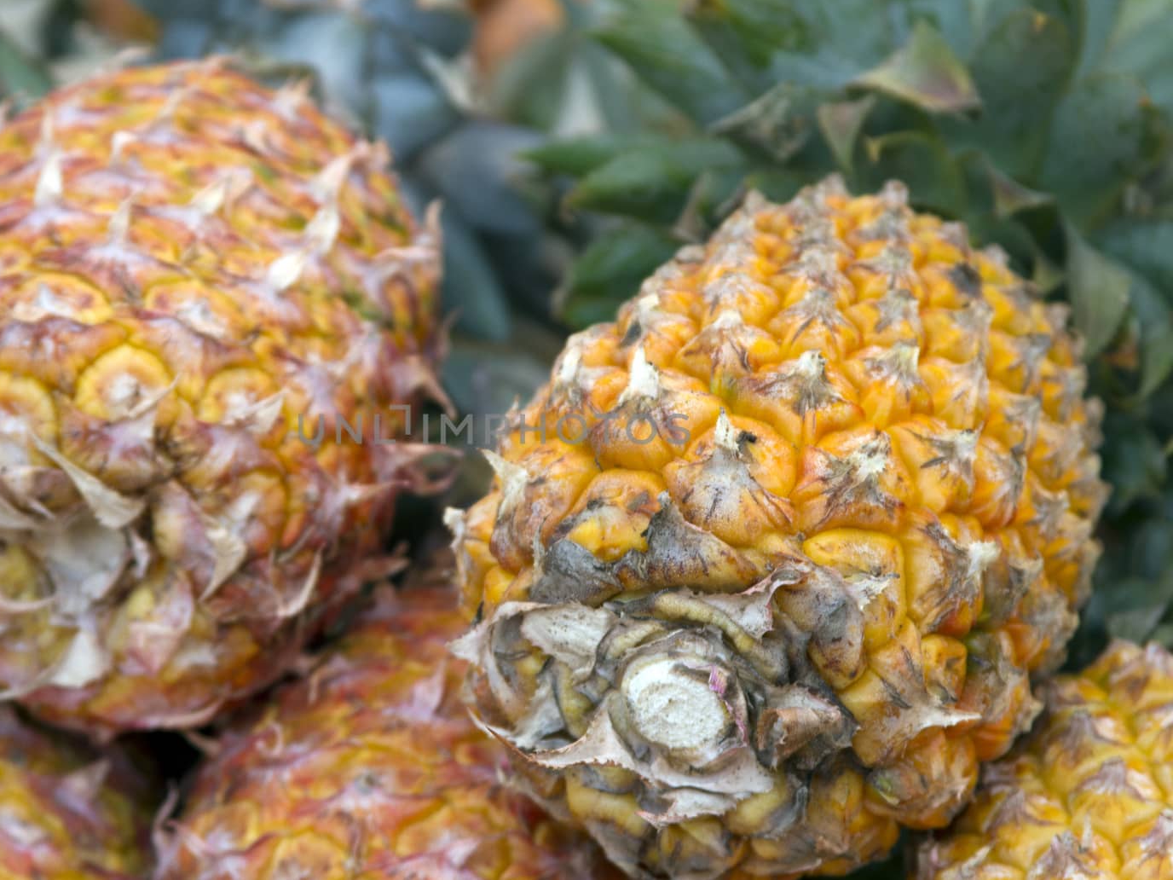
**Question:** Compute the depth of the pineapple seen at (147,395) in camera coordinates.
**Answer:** 0.351 meters.

